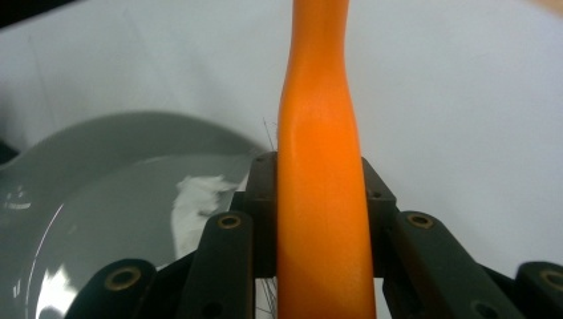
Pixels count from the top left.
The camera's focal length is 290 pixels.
Question: The scrap located at 194,196 to the handle located at 319,165, how far?
Answer: 13.1 cm

Question: Say which is more distant from the camera: the handle located at 319,165 or the dustpan located at 100,200.
Answer: The dustpan

Question: Next: pixel 175,49 or the scrap located at 194,196, which is closer to the camera?
Answer: The scrap located at 194,196

Question: How far back from the lens is pixel 77,259?
Answer: 17.5 cm

Question: 40 cm: is pixel 191,20 farther than that from the camera? Answer yes or no.
Answer: No

